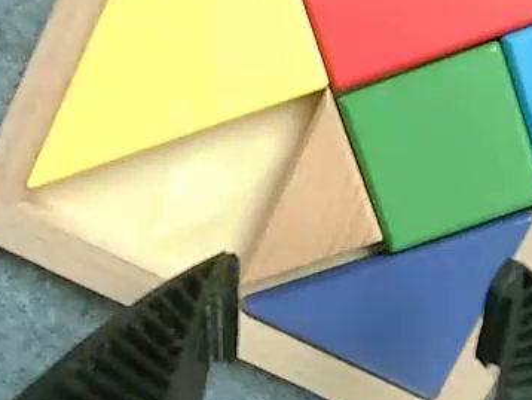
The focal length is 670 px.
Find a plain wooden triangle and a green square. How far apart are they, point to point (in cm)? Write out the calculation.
Plain wooden triangle: at (321, 217), depth ~ 14.1 cm
Green square: at (437, 131), depth ~ 13.8 cm
Offset in the image plane ~ 3.0 cm
Depth offset = 14.1 - 13.8 = 0.3 cm
Straight-line distance = sqrt(offset in the image plane**2 + depth offset**2) = sqrt(3.0**2 + 0.3**2) = 3.0 cm
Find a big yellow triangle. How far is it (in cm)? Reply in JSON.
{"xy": [199, 43], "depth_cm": 13.7}
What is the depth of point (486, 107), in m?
0.137
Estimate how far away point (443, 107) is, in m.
0.137
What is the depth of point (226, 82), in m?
0.139
